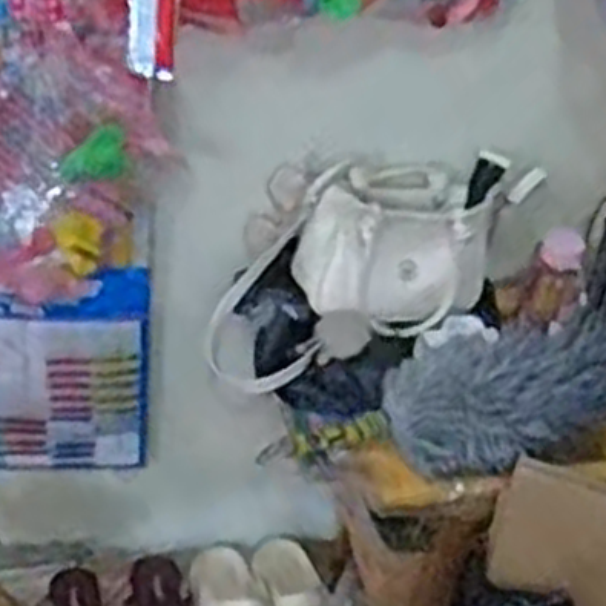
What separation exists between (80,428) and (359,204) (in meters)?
0.51

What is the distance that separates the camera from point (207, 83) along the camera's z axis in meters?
1.20

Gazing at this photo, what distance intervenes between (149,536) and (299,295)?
0.56 metres

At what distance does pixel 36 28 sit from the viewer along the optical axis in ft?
3.74

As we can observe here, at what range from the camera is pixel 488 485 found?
121.6 cm

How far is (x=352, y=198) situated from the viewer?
4.251ft

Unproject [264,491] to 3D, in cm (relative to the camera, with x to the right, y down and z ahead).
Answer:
(-5.5, 27.1, 166.8)

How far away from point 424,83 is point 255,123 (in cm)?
19.4

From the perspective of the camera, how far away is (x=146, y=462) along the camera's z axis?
1601 mm

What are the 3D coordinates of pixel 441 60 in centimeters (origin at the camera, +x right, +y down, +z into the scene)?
(15.2, -26.6, 127.3)

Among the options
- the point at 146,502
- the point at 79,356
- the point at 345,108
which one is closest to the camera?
the point at 345,108

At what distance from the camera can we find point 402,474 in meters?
1.22

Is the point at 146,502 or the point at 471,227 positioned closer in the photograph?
the point at 471,227

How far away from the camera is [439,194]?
4.524 ft

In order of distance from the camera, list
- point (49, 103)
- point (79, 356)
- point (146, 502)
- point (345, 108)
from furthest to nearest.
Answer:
point (146, 502) > point (79, 356) > point (345, 108) > point (49, 103)

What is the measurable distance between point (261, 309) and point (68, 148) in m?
0.30

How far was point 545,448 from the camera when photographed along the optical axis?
3.979ft

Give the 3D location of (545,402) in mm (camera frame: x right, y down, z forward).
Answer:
(252, 104, 1206)

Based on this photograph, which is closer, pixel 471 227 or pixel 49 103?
pixel 49 103

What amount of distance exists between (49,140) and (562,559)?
2.226 feet

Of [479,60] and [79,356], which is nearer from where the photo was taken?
[479,60]

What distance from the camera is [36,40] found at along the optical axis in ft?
3.75

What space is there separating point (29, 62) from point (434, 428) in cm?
55.1
